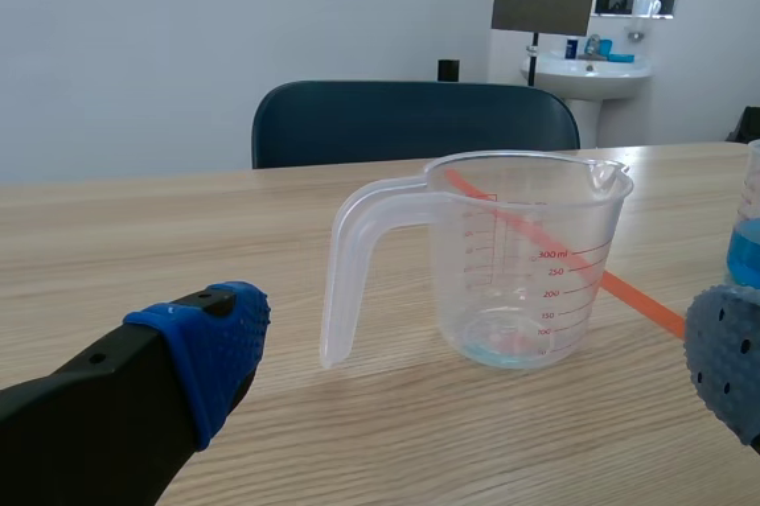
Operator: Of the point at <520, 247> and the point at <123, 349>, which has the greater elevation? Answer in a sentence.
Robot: Of the point at <520, 247> and the point at <123, 349>, the point at <123, 349> is higher.
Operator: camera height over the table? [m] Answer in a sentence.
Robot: The camera is 0.146 metres above the table.
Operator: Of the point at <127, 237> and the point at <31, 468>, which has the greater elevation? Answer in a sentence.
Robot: Of the point at <127, 237> and the point at <31, 468>, the point at <31, 468> is higher.
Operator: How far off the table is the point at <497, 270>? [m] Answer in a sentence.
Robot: The point at <497, 270> is 0.057 metres above the table.
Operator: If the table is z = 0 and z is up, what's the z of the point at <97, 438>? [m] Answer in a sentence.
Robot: Measured up from the table, the point at <97, 438> is at 0.095 metres.
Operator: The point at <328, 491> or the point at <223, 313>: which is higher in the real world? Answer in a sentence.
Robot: Of the point at <328, 491> and the point at <223, 313>, the point at <223, 313> is higher.
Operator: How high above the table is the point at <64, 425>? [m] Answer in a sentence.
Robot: Measured up from the table, the point at <64, 425> is at 0.100 metres.
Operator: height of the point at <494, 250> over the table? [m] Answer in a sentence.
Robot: Relative to the table, the height of the point at <494, 250> is 0.066 metres.
